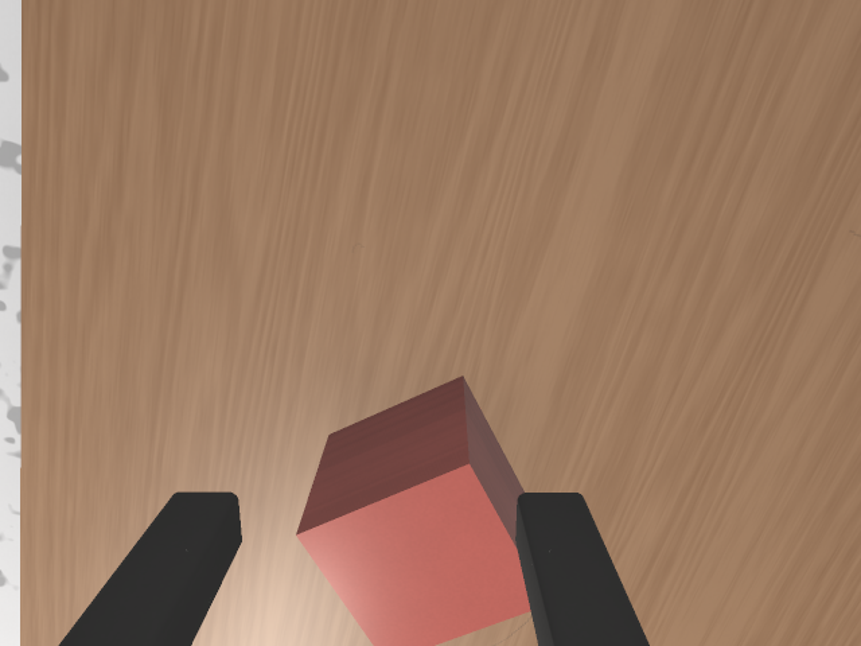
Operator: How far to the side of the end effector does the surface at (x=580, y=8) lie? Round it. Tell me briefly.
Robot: From here, 0.04 m to the right.
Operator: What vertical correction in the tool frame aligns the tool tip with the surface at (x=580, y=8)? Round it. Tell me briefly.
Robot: Estimate: 0.10 m up.
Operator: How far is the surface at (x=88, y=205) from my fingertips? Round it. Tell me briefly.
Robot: 0.10 m away.
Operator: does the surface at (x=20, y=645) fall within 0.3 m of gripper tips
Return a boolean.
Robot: True
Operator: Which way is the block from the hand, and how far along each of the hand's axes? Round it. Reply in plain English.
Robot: Estimate: 0.01 m to the right, 0.01 m down and 0.01 m forward.
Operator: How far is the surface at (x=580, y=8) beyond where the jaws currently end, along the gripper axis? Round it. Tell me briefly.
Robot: Roughly 0.04 m.
